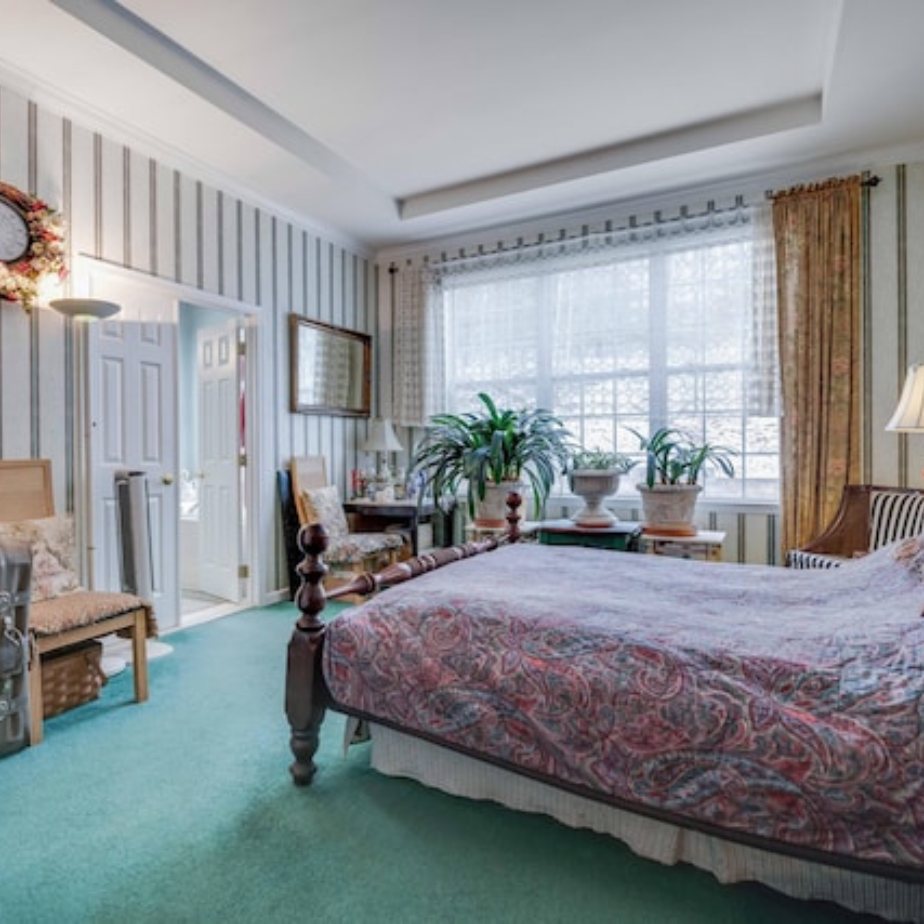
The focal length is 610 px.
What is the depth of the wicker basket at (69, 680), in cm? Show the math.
Edge pixels: (99, 642), (45, 719)
Physical span ≈ 38.9 cm
Apparent span = √((99 − 45)² + (719 − 642)²) = 94 px
Depth = focal length × physical span / apparent span = 610 × 38.9 / 94 = 252.4 cm
